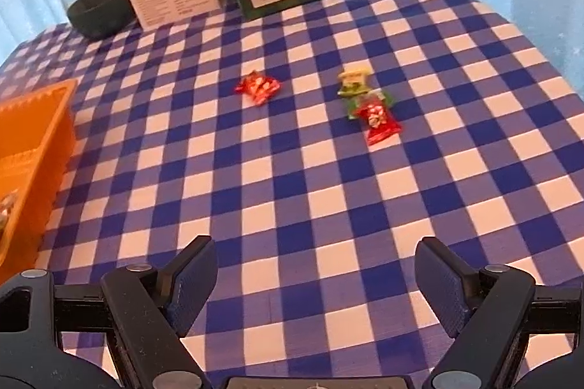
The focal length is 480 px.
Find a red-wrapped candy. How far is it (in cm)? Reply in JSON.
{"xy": [382, 125], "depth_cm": 41.2}
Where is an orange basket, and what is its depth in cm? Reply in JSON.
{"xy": [14, 146], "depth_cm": 52.8}
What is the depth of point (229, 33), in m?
0.615
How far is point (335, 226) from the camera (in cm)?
35.1
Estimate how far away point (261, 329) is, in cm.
29.8
